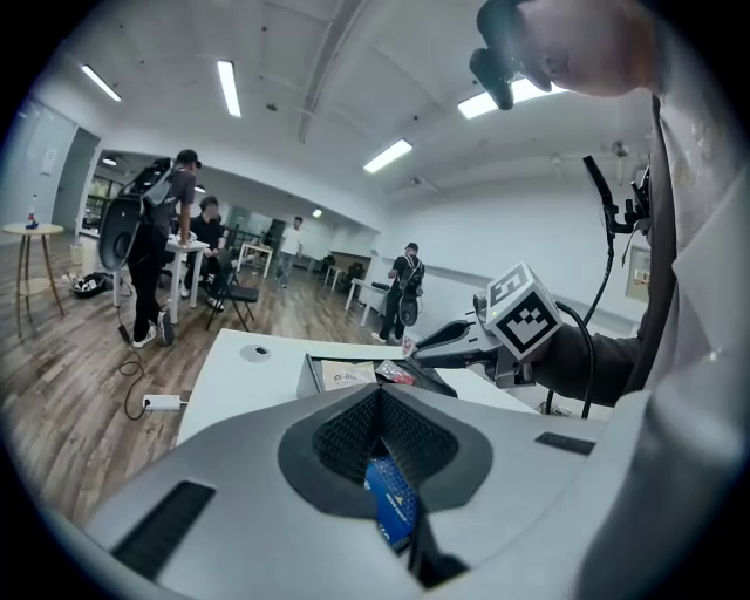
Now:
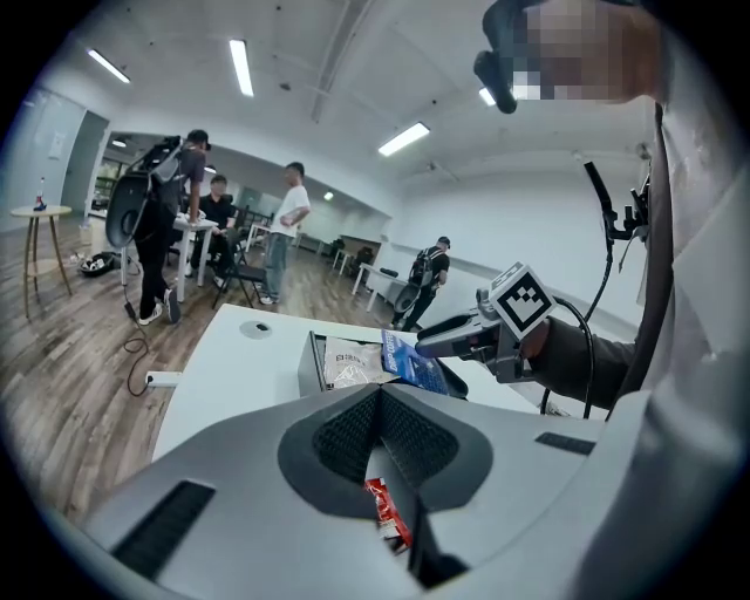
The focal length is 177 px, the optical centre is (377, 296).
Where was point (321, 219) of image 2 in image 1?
[311, 236]
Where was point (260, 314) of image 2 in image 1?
[258, 338]
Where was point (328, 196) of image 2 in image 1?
[317, 213]
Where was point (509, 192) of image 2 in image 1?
[492, 201]
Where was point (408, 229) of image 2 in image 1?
[396, 242]
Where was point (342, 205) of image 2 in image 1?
[331, 222]
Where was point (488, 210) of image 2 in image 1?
[473, 219]
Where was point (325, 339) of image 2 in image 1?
[321, 361]
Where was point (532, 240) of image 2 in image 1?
[518, 245]
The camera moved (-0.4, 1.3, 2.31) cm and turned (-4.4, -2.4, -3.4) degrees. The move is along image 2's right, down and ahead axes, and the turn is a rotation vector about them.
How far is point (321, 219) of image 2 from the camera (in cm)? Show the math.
Match in image 1: (311, 236)
Lens distortion: small
With the camera's turn undone = (311, 236) rotated by (4.4, 2.4, 3.4) degrees = (322, 218)
Disparity in x = 322 - 321 = 1 px, too small to triangulate
Estimated depth ≈ 532.5 cm
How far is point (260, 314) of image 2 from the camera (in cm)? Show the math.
Match in image 1: (258, 338)
Lens distortion: too large to triangulate
Estimated depth ≈ 37.3 cm
